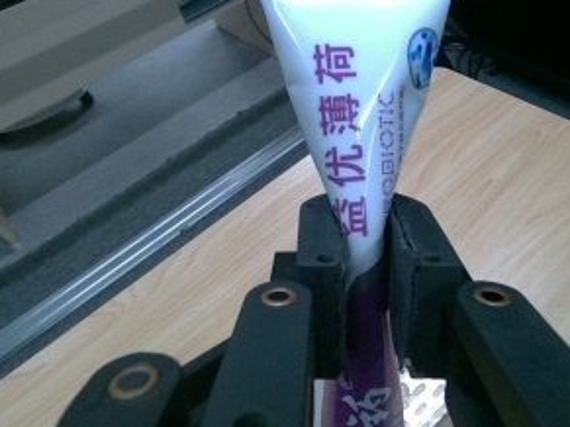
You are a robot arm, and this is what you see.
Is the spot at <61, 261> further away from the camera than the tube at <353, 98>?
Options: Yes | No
Yes

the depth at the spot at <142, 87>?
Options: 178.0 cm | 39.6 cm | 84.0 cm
178.0 cm

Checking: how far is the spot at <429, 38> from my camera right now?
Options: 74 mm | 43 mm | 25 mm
74 mm

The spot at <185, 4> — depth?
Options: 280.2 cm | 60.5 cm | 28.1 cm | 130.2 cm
130.2 cm

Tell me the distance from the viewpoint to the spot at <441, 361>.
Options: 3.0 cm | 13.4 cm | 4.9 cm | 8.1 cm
8.1 cm

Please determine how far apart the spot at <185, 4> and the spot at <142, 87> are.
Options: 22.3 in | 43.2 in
22.3 in

